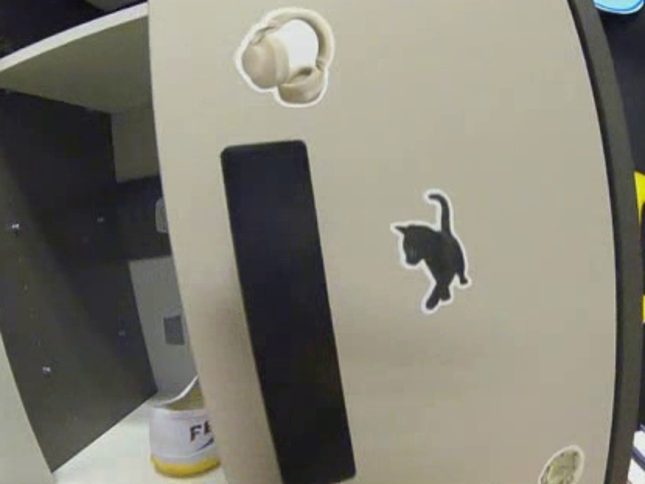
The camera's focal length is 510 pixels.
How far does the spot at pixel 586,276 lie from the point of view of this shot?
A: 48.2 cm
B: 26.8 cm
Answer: B: 26.8 cm
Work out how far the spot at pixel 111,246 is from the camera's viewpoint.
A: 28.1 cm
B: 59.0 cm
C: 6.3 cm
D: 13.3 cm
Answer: B: 59.0 cm
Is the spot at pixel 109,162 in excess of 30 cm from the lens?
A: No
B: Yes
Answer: B: Yes
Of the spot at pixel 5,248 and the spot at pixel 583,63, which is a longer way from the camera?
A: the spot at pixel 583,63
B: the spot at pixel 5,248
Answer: B: the spot at pixel 5,248
